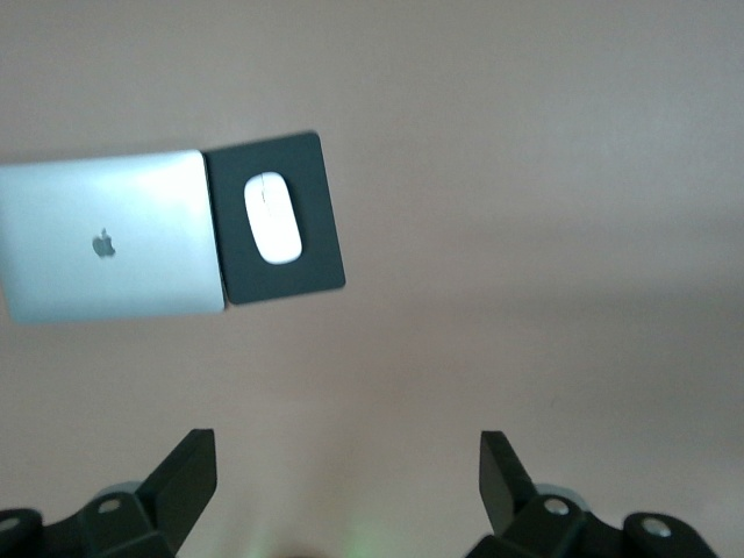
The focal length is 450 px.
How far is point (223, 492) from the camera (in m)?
0.68
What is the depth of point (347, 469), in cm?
66.8
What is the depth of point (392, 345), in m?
0.63
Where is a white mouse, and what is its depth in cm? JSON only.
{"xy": [270, 209], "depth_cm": 57.6}
